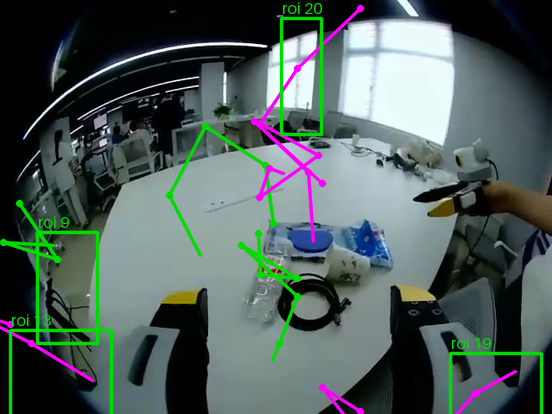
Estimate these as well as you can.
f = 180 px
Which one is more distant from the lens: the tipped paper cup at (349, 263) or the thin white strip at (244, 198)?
the thin white strip
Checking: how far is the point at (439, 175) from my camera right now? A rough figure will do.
39 inches
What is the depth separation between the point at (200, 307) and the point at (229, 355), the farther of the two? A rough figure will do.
5 inches
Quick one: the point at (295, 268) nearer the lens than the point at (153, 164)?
yep
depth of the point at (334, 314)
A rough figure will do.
11 inches
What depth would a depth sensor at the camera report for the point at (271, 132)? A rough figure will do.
100 inches
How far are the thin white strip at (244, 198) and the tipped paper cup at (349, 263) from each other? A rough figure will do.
16 inches
